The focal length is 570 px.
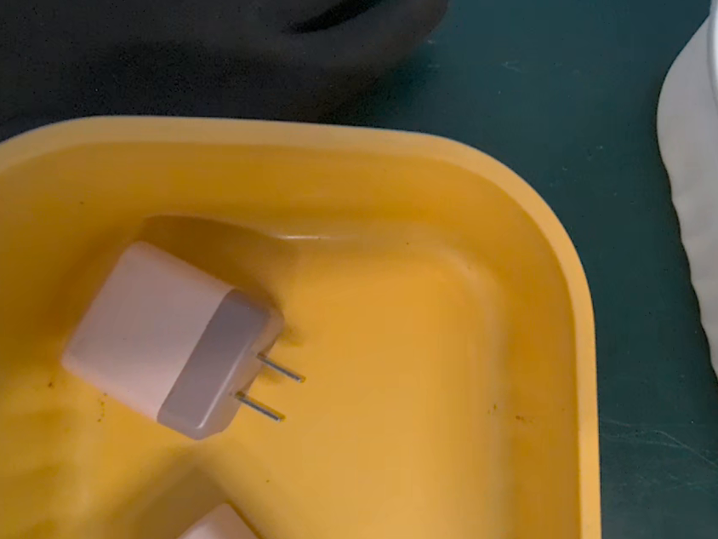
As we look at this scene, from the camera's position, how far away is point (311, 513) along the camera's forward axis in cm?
20.2

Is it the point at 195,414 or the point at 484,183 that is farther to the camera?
the point at 195,414

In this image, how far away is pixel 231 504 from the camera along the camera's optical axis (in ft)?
0.670

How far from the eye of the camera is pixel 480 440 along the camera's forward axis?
19.9 cm

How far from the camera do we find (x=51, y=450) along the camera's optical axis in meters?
0.200

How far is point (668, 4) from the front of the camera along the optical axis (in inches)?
8.06

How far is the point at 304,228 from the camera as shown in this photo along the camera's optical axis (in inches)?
8.10

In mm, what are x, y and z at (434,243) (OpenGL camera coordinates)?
(28, 8, -202)

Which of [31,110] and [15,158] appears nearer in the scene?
[15,158]

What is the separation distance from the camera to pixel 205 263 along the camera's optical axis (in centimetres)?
20.9

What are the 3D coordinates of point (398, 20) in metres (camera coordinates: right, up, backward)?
(0.014, 0.075, -0.187)

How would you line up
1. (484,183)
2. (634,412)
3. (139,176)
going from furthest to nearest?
1. (634,412)
2. (139,176)
3. (484,183)

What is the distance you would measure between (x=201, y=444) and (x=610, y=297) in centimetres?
14.8

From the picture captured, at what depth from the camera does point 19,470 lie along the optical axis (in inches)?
7.41

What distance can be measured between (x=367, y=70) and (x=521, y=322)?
9.3 cm

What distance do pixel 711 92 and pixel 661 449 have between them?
0.124 meters

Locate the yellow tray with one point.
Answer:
(253, 140)

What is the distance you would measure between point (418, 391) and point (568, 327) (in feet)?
0.236

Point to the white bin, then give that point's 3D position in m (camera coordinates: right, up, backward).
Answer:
(694, 202), at (0.114, 0.021, -0.172)
